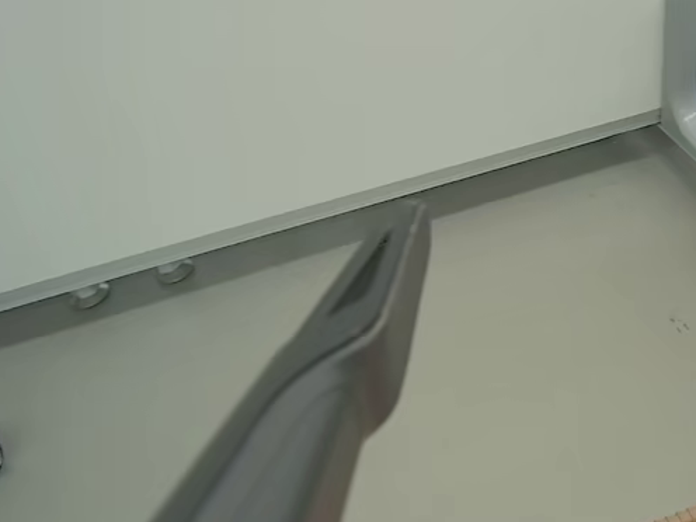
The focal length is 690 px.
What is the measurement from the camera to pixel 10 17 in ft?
1.933

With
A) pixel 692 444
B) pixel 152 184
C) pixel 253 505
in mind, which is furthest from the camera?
pixel 152 184

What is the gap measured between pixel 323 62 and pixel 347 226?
22.7 cm

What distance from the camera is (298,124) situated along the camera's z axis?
26.97 inches

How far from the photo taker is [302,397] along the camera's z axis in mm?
77

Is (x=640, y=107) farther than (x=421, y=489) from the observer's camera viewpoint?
Yes

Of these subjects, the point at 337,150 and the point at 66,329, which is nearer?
the point at 337,150

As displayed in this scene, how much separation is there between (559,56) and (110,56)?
41.1 centimetres

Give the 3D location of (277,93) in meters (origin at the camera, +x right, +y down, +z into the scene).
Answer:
(-0.063, -0.155, 0.660)

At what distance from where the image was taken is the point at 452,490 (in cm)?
55.9

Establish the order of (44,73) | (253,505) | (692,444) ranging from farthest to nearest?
(44,73) > (692,444) > (253,505)

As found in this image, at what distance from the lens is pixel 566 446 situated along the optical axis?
1.825 ft

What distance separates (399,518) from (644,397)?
224mm

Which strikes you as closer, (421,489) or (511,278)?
(421,489)

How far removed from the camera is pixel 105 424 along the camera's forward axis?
2.311ft

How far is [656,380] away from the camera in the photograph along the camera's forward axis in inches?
22.48

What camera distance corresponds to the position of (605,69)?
695 millimetres

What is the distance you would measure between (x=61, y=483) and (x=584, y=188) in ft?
1.901

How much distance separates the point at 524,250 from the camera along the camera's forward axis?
2.386ft

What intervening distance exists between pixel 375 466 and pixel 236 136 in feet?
1.059

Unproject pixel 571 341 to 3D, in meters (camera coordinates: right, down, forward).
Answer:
(0.207, 0.078, 0.627)

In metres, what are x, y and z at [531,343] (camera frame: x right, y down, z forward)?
(0.170, 0.079, 0.638)

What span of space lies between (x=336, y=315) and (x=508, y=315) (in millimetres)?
603
